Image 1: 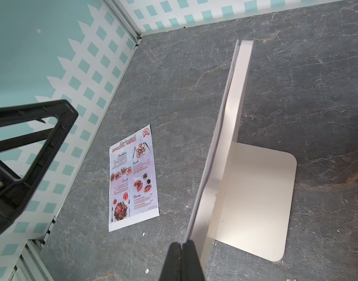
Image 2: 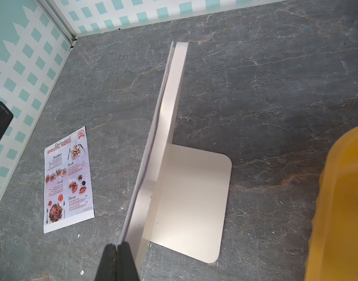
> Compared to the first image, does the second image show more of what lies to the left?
no
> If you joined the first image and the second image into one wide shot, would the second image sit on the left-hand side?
no
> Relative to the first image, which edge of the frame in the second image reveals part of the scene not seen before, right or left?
right
